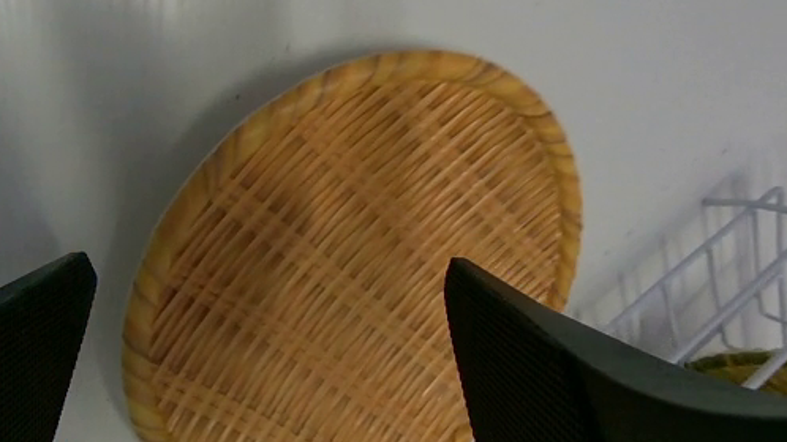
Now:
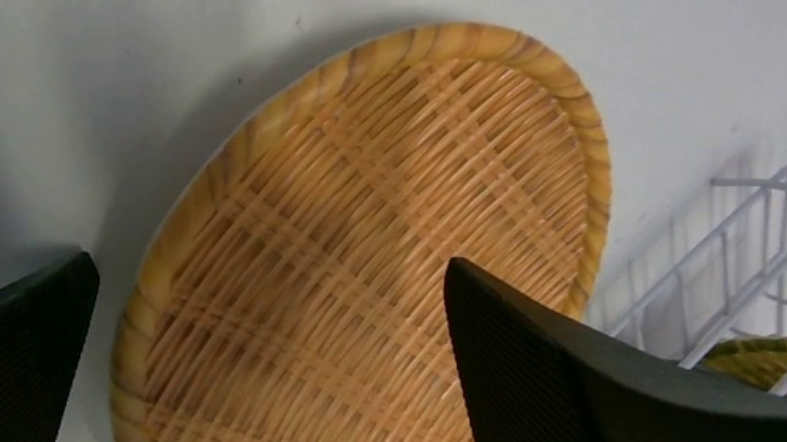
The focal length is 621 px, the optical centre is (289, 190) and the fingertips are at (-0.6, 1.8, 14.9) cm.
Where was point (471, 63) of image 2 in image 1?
[437, 84]
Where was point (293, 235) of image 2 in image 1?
[282, 228]
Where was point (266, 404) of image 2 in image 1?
[260, 378]
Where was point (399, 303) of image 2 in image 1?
[383, 297]
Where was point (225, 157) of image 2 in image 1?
[217, 156]
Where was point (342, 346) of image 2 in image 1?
[330, 332]
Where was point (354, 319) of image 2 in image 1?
[341, 309]
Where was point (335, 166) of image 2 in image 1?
[317, 170]
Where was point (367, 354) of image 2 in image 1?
[354, 342]
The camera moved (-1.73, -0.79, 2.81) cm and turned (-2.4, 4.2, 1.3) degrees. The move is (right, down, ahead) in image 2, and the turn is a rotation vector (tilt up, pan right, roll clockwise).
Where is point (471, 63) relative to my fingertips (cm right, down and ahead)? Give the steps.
Match in image 1: (437, 84)
Lens distortion: small
With the camera's turn undone = (437, 84) rotated by (2.4, -4.2, -1.3) degrees = (388, 56)
Parallax in x = 388 - 471 = -83 px
Pixels from centre = 388 - 289 = 99 px
Depth = (focal length · move right - pixels from centre · move ahead) / parallax = (621 · (-1.73) - 99 · 2.81) / (-83) = (-1074.33 - 278.19) / (-83) = -1352.52 / (-83) = 16.3 cm
Right of the camera = (x - centre x) · depth / focal length = (471 - 289) · 16.3 / 621 = 4.8 cm
Down from the camera = (y - centre y) · depth / focal length = (63 - 190) · 16.3 / 621 = -3.3 cm
From the fingertips = (right, down, depth) - fingertips = (4.8, -3.3, 16.3) - (-0.6, 1.8, 14.9) = (5.4, -5.1, 1.4) cm
Would closing now pinch that exact spot? no
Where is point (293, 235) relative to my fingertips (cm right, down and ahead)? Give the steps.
Match in image 1: (282, 228)
Lens distortion: small
With the camera's turn undone = (282, 228) rotated by (2.4, -4.2, -1.3) degrees = (237, 203)
Parallax in x = 237 - 293 = -56 px
Pixels from centre = 237 - 289 = -52 px
Depth = (focal length · move right - pixels from centre · move ahead) / parallax = (621 · (-1.73) - (-52) · 2.81) / (-56) = (-1074.33 - (-146.12)) / (-56) = -928.21 / (-56) = 16.6 cm
Right of the camera = (x - centre x) · depth / focal length = (293 - 289) · 16.6 / 621 = 0.1 cm
Down from the camera = (y - centre y) · depth / focal length = (235 - 190) · 16.6 / 621 = 1.2 cm
From the fingertips = (right, down, depth) - fingertips = (0.1, 1.2, 16.6) - (-0.6, 1.8, 14.9) = (0.7, -0.6, 1.7) cm
Would closing now pinch that exact spot? maybe
